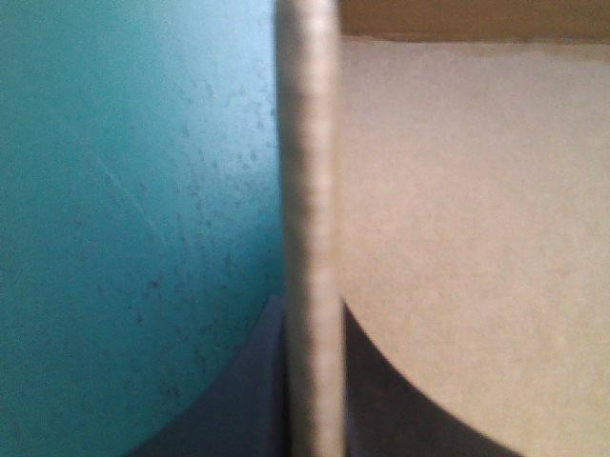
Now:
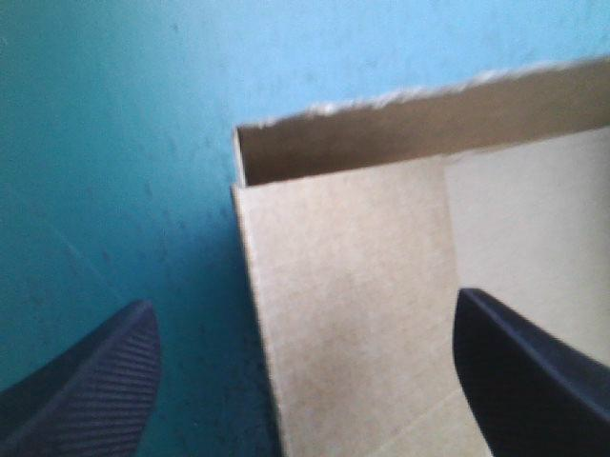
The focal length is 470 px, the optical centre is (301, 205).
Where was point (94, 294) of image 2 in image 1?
[131, 221]
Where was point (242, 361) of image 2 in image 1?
[261, 293]
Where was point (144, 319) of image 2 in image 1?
on the gripper
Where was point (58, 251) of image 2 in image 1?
[101, 179]
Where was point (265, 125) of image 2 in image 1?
moved
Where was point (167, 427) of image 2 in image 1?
[188, 347]
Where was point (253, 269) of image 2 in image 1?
moved
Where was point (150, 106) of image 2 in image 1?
[192, 52]
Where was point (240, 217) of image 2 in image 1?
moved
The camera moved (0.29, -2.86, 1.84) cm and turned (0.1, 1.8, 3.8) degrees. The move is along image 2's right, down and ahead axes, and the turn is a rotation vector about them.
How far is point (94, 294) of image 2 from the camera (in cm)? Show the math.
Match in image 1: (131, 221)
Lens distortion: small
Corrected for the turn = (131, 221) rotated by (-0.1, -1.8, -3.8) degrees = (116, 234)
Shift in y = 234 - 294 = -60 px
Pixels from centre = 234 - 205 = 29 px
Depth = (focal length · move down - pixels from centre · move ahead) / shift = (470 · (-2.86) - 29 · 1.84) / (-60) = (-1344.2 - 53.36) / (-60) = -1397.56 / (-60) = 23.3 cm
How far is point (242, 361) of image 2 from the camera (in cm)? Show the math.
Match in image 1: (261, 293)
Lens distortion: small
Corrected for the turn = (261, 293) rotated by (-0.1, -1.8, -3.8) degrees = (252, 297)
Shift in y = 297 - 361 = -64 px
Pixels from centre = 297 - 205 = 92 px
Depth = (focal length · move down - pixels from centre · move ahead) / shift = (470 · (-2.86) - 92 · 1.84) / (-64) = (-1344.2 - 169.28) / (-64) = -1513.48 / (-64) = 23.6 cm
